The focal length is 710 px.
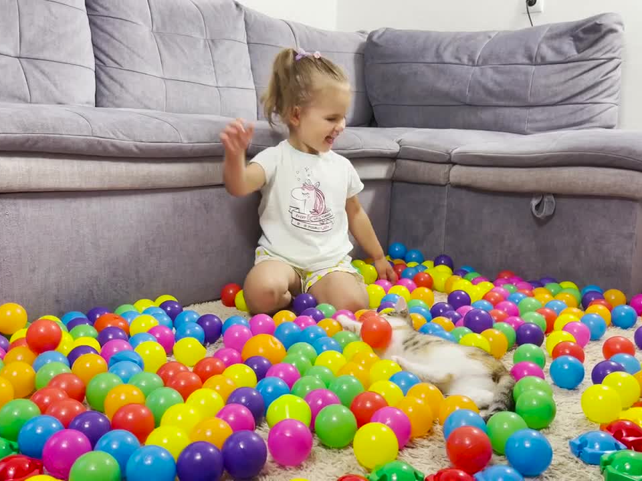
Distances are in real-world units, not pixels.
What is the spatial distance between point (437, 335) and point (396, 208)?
1.26 meters

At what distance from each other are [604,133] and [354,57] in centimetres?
162

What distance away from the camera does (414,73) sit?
3638 millimetres

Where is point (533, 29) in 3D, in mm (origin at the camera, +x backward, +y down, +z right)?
(-3481, -1029, 1031)

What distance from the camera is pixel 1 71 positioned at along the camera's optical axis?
2339mm

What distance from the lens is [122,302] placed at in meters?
2.08

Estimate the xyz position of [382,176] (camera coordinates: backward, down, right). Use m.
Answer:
(-2.94, -0.26, 0.25)

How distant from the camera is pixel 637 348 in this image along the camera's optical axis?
2003 millimetres

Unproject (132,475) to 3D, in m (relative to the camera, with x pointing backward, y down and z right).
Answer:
(-1.07, 0.36, -0.29)

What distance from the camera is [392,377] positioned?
151 centimetres

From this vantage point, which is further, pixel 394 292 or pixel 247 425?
pixel 394 292

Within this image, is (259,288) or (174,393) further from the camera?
(259,288)

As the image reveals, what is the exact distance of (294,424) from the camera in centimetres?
121

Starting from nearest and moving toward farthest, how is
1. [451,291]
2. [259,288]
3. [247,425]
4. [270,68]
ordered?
[247,425] → [259,288] → [451,291] → [270,68]

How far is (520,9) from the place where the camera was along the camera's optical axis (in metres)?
3.96

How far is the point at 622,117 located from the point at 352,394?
3.02 meters

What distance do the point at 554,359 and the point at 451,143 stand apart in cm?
133

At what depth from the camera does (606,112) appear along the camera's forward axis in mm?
3302

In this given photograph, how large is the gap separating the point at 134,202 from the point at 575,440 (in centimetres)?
135

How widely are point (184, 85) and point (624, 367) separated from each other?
2097 millimetres

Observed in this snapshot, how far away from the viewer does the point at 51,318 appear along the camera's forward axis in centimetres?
176

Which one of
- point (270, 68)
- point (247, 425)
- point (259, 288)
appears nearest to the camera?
point (247, 425)

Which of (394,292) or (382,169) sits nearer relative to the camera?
(394,292)
